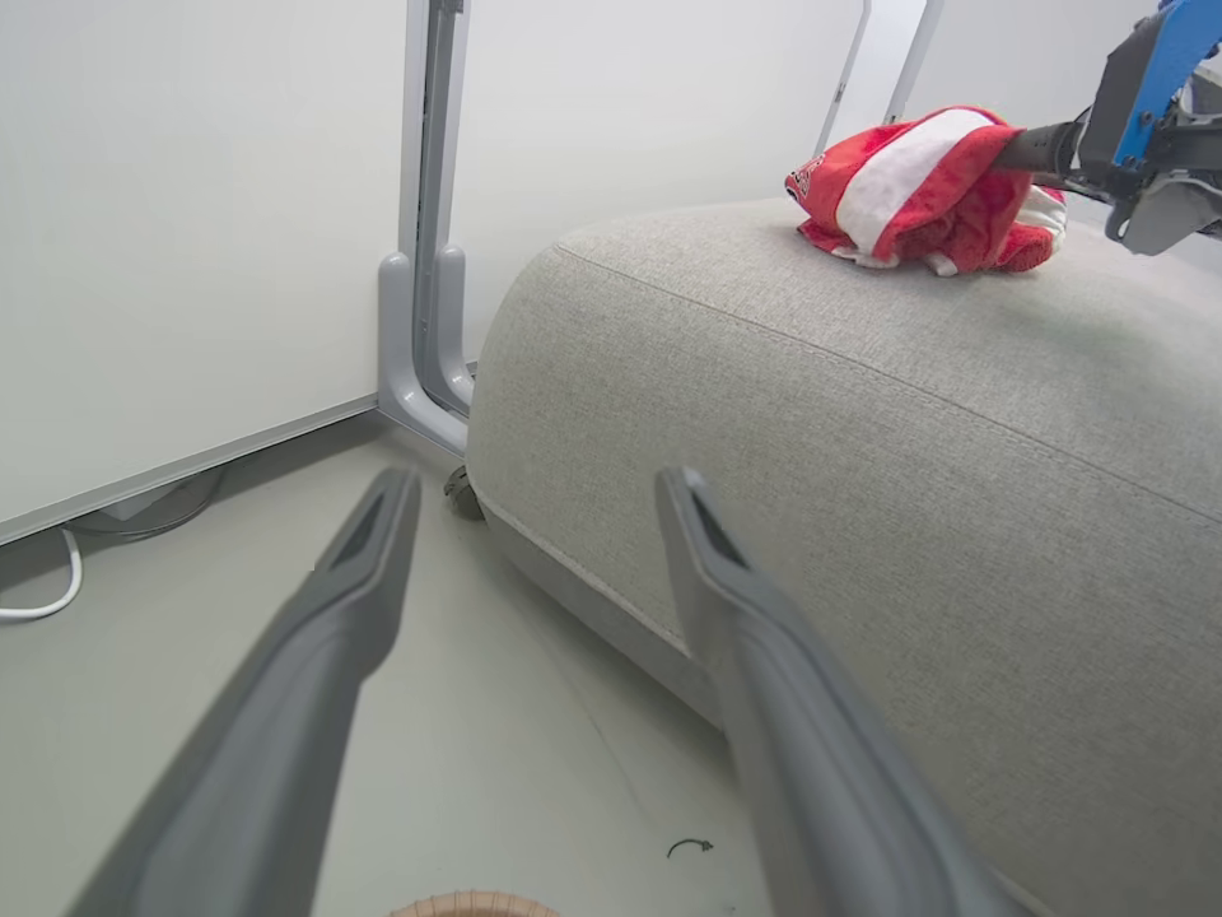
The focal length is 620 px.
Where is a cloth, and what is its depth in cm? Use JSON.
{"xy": [900, 192], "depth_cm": 35.3}
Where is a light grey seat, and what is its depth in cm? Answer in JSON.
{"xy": [1036, 462], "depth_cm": 27.5}
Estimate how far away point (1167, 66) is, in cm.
26.0
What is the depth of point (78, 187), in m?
0.415
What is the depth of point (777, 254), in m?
0.402
